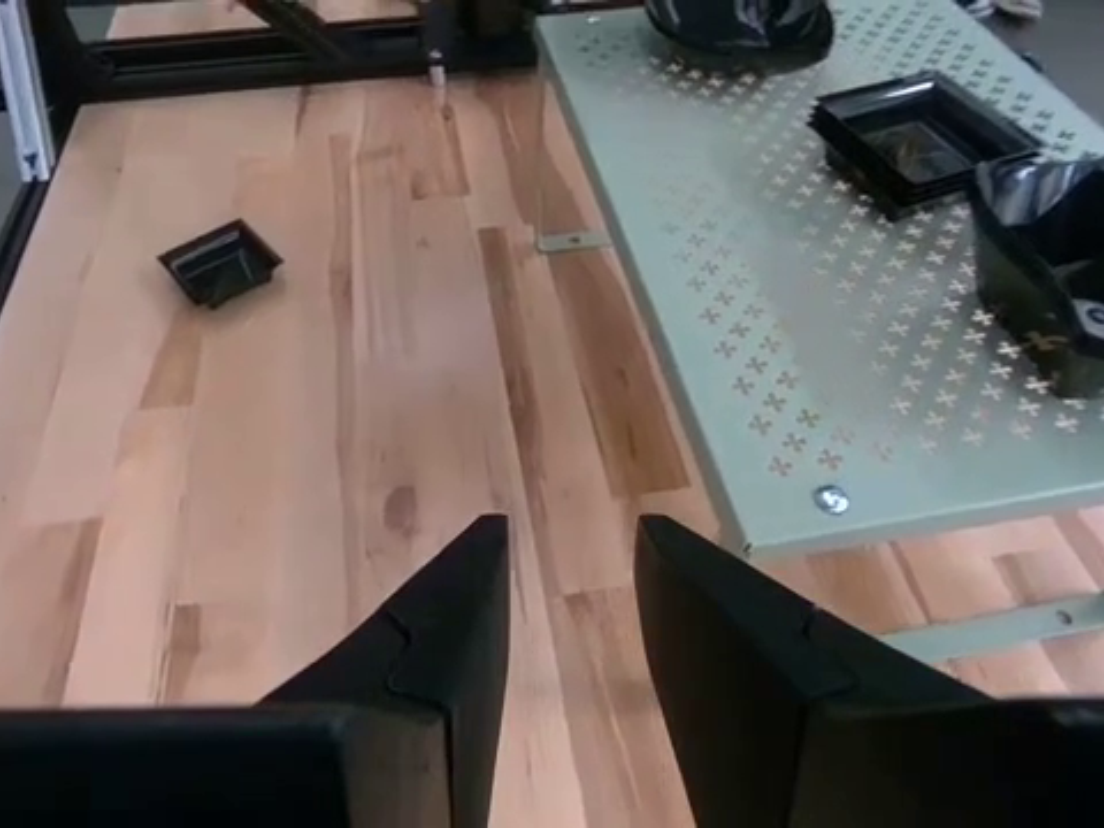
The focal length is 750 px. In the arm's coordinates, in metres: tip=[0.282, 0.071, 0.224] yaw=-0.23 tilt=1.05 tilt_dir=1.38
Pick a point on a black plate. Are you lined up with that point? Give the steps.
Black plate: pixel (914, 129)
Where the gripper would land, going straight down: below the image
Error right in the image ≈ 0.149 m
Error up in the image ≈ 0.230 m
Image right, in the arm's axes = (cos(yaw), sin(yaw)) = (cos(-0.23), sin(-0.23)) = (0.974, -0.228)
Image up, in the arm's axes = (-sin(yaw), cos(yaw)) = (0.228, 0.974)
Move = error right × image right + error up × image up = 0.149 × (0.974, -0.228) + 0.230 × (0.228, 0.974) = (0.198, 0.190) m
New position = tip + move = (0.282, 0.071) + (0.198, 0.190) = (0.480, 0.261) m
Length of the move = √(0.198² + 0.190²) = 0.274 m
Lined up (within 0.02 m)? 0.274 ≥ 0.02, so no
